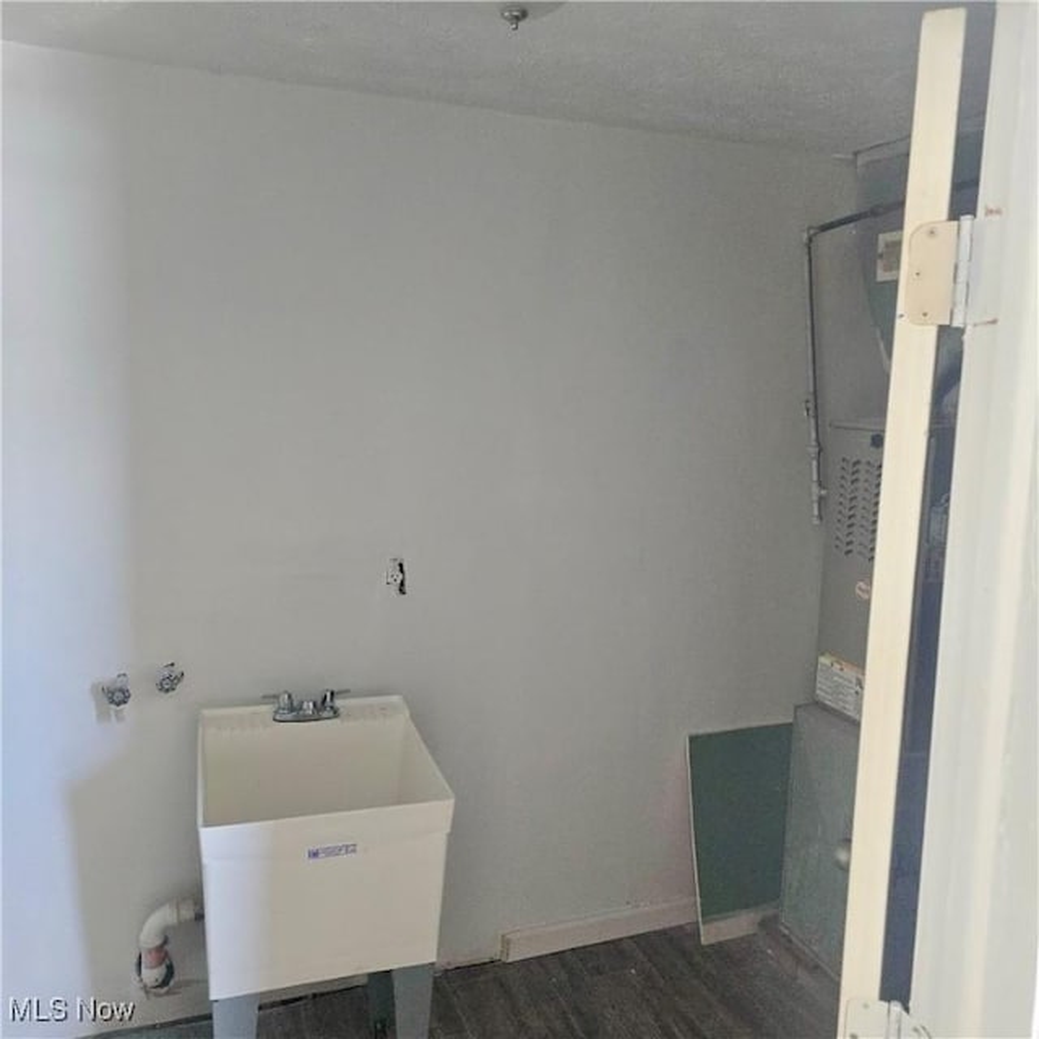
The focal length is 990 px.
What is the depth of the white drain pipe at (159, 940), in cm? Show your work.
Edges: (188, 897), (148, 993)
Real size: about 21.1 cm
Size in pixels = sqrt((188 - 148)^2 + (993 - 897)^2) = 104 px
Depth = focal length * real size / size in pixels = 990 * 21.1 / 104 = 200.9 cm
